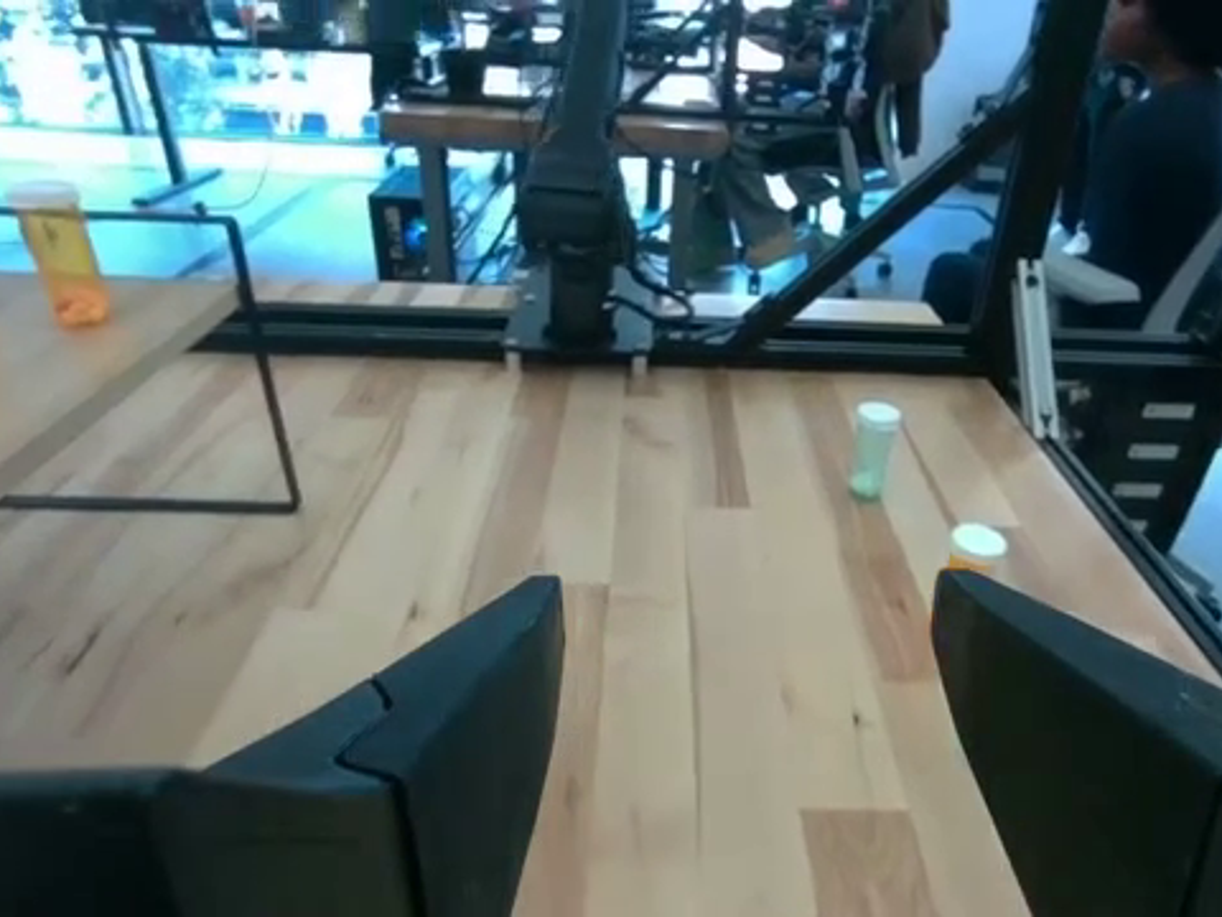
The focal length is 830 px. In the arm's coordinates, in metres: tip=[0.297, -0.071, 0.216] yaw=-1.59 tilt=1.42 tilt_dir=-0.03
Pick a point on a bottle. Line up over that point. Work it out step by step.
Bottle: at (44, 202)
Where the gripper would land: below the image
Offset right in the image ≈ -0.279 m
Offset up in the image ≈ 0.271 m
Image right, in the arm's axes = (cos(yaw), sin(yaw)) = (cos(-1.59), sin(-1.59)) = (-0.019, -1.000)
Image up, in the arm's axes = (-sin(yaw), cos(yaw)) = (1.000, -0.019)
Move = offset right × image right + offset up × image up = -0.279 × (-0.019, -1.000) + 0.271 × (1.000, -0.019) = (0.276, 0.274) m
New position = tip + move = (0.297, -0.071) + (0.276, 0.274) = (0.573, 0.203) m
Length of the move = √(0.276² + 0.274²) = 0.389 m
Lined up already (within 0.02 m)? 0.389 ≥ 0.02, so no
